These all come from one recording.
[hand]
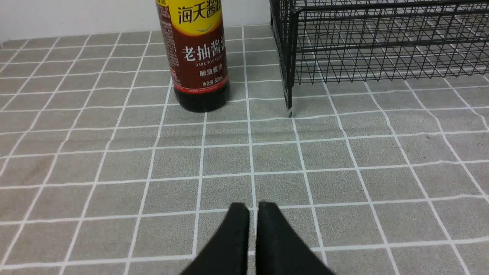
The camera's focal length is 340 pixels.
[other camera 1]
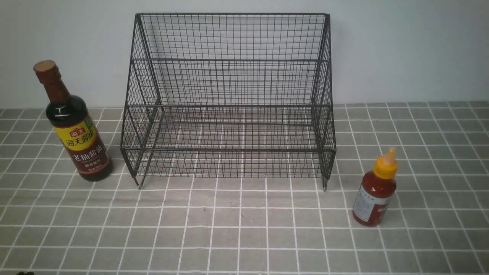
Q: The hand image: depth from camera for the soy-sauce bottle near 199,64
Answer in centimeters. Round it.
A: 34 cm
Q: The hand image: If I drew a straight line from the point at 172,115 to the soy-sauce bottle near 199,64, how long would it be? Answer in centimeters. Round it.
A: 7 cm
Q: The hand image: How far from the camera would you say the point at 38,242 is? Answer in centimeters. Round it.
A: 27 cm
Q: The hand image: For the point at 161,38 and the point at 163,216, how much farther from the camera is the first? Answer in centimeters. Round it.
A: 25 cm
